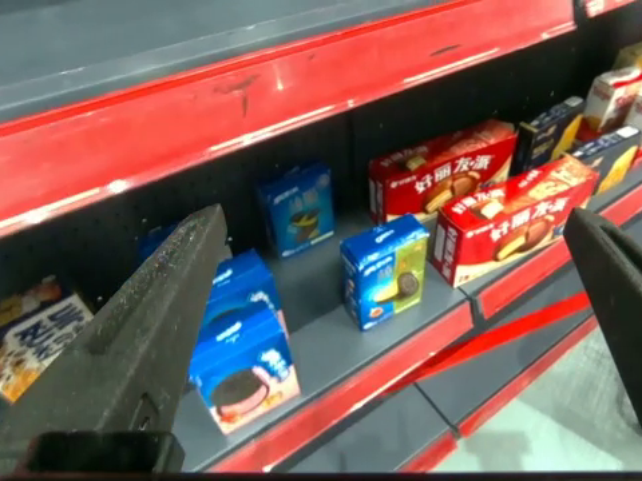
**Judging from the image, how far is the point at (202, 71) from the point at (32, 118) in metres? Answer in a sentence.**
The distance from the point at (202, 71) to the point at (32, 118) is 0.073 meters.

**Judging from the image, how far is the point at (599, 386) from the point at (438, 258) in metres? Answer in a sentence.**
The distance from the point at (599, 386) to the point at (438, 258) is 0.680 meters.

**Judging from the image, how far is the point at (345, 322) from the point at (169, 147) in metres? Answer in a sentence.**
The distance from the point at (345, 322) to the point at (169, 147) is 0.401 meters.

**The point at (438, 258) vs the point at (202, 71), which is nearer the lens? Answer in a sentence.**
Of the point at (438, 258) and the point at (202, 71), the camera is closer to the point at (202, 71).

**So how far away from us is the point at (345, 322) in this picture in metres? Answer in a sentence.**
Relative to the camera, the point at (345, 322) sits at a depth of 0.575 meters.

